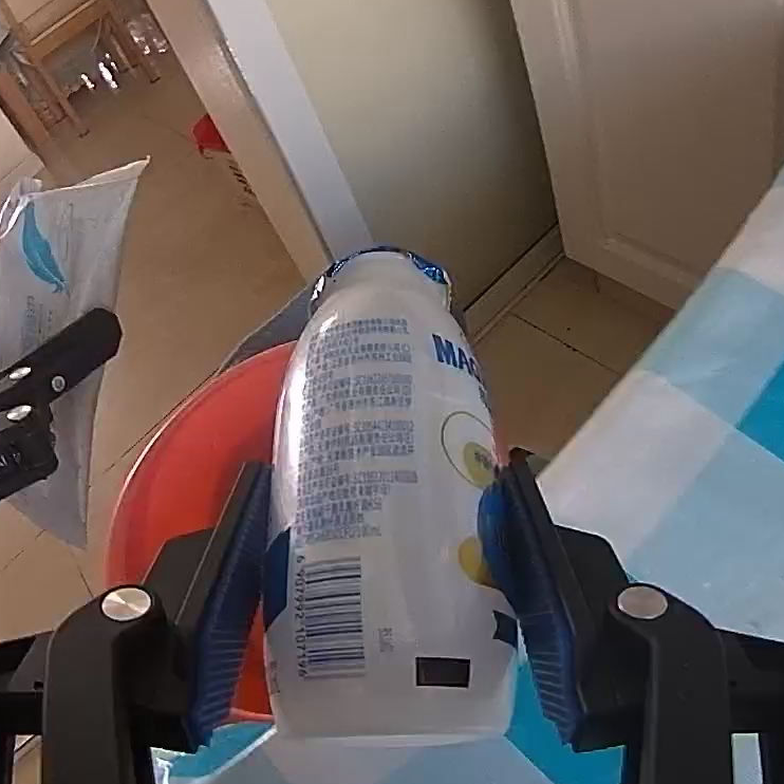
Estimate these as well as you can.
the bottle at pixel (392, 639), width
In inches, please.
1.3 inches.
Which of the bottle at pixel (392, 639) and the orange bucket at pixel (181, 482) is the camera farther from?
The orange bucket.
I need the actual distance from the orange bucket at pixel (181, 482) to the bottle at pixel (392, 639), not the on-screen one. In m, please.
0.316 meters.
